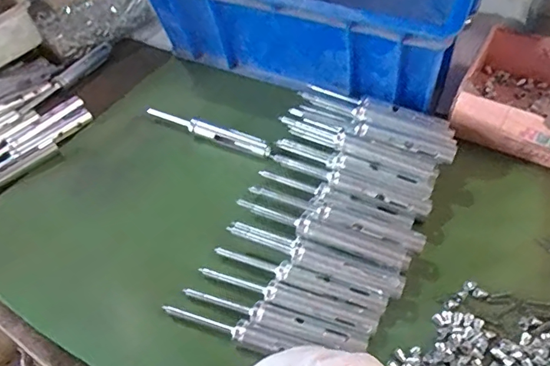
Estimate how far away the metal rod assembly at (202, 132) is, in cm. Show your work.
Opposite edges: (146, 110), (270, 152)
Physical size: about 13.5 cm
Size in the image = sqrt((270 - 146)^2 + (152 - 110)^2) = 131 px
Focal length: about 470 px
Distance = focal length * physical size / size in the image = 470 * 13.5 / 131 = 48.4 cm
